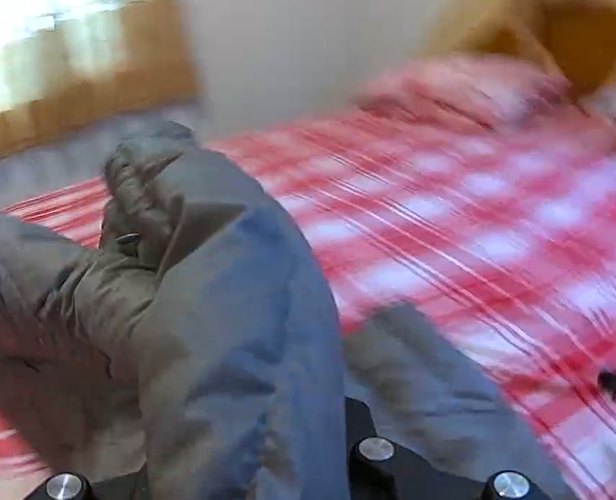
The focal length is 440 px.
Question: At what distance from the camera does the surface at column 572, row 115 appear? No need to be exact. Say it as you would aloud.
Answer: Forty-four inches

Question: what is distance of the surface at column 180, row 465 to the camera
No need to be exact. Say it as you would aloud.
Answer: Three inches

Question: Please identify which of the surface at column 55, row 75 and the surface at column 461, row 200 is nearest the camera.
Answer: The surface at column 461, row 200

